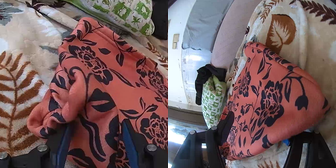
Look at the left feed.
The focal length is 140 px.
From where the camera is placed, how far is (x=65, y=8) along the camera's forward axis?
1.121 ft

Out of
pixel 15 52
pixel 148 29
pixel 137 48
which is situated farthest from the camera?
pixel 137 48

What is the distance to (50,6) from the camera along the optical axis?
329 mm

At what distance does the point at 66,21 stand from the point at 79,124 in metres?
0.25

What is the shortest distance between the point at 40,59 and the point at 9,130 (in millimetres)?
122

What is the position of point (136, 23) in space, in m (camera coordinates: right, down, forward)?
(0.141, -0.168, 0.325)

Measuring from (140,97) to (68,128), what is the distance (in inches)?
5.69

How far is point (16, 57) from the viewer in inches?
7.39

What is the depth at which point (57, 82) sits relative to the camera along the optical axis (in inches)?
4.70

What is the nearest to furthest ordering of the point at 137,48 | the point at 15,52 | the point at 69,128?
the point at 69,128, the point at 15,52, the point at 137,48

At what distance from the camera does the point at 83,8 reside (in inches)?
13.11

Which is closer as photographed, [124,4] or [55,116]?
[55,116]

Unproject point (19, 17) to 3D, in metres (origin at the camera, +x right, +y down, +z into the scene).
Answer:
(-0.150, -0.152, 0.258)

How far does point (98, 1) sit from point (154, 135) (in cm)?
32.2

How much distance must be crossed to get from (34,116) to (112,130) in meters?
0.07

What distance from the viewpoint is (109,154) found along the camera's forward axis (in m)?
0.11

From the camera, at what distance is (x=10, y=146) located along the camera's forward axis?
115mm

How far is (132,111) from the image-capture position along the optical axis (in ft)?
0.57

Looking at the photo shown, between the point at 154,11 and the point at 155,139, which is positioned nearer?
the point at 155,139

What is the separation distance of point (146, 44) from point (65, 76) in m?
0.42

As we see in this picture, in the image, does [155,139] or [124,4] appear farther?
[124,4]

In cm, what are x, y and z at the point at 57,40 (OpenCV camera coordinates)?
(-5.2, -8.3, 24.5)

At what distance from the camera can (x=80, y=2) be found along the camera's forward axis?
1.046 ft
